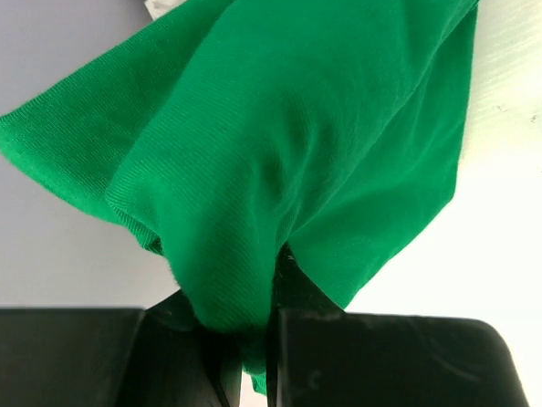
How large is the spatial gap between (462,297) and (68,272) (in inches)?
14.15

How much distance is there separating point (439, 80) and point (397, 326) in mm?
224

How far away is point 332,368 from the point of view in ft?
0.10

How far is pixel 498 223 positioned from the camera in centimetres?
27.4

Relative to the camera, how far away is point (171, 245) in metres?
0.08

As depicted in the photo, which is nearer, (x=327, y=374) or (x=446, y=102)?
(x=327, y=374)

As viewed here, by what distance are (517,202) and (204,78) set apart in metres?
0.26

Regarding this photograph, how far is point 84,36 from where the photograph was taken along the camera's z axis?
1.243ft

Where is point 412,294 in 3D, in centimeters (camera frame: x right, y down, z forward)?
(14.1, 9.0, 35.2)

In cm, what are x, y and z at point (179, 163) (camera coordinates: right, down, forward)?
(-2.1, -0.9, 8.2)

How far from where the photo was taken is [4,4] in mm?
329

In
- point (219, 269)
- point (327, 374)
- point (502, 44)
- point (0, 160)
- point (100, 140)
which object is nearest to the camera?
point (327, 374)

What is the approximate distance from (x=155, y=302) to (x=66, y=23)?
1.008 ft

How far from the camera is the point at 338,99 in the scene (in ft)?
0.37

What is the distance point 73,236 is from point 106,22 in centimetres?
24.6

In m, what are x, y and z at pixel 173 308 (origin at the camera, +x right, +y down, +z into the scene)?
(-0.021, 0.022, 0.075)

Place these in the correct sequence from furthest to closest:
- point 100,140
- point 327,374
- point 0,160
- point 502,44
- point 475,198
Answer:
1. point 0,160
2. point 475,198
3. point 502,44
4. point 100,140
5. point 327,374

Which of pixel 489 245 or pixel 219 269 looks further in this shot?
pixel 489 245

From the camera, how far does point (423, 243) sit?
320 millimetres

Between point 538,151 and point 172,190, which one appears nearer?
point 172,190

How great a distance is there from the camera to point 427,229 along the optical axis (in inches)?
12.25

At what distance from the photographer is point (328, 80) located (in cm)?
10.9

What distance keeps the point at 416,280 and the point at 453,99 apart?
0.18 meters
